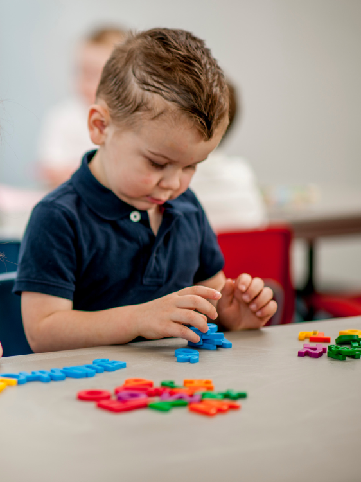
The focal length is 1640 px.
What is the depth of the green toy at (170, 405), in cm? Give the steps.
Opposite edges: (148, 407), (188, 403)
Real span ≈ 2.9 cm
Span in pixels = √((188 - 148)² + (407 - 403)²) = 40 px
Depth = focal length × real span / span in pixels = 1640 × 2.9 / 40 = 118.9 cm
